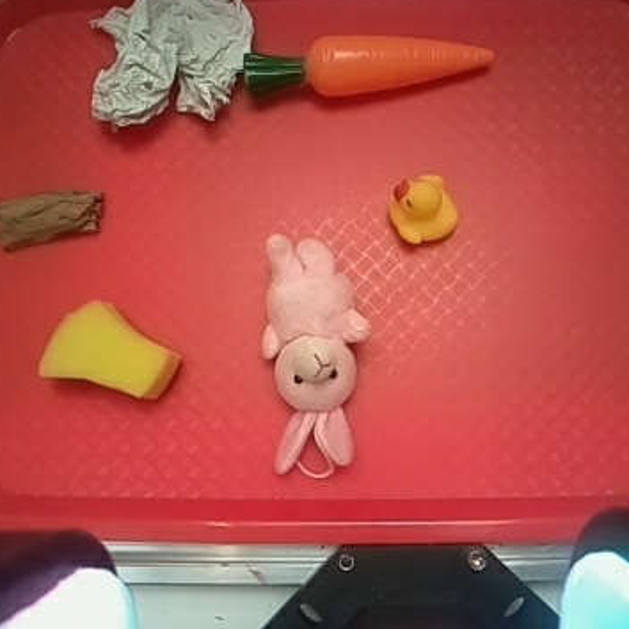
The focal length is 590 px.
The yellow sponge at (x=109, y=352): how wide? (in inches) 1.4
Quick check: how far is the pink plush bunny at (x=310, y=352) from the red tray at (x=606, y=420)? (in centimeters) 15.0
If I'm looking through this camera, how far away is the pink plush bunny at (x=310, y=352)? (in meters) 0.255
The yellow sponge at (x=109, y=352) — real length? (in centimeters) 5.9
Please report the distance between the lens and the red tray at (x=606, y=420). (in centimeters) 28.2
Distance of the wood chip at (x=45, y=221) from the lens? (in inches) 11.3
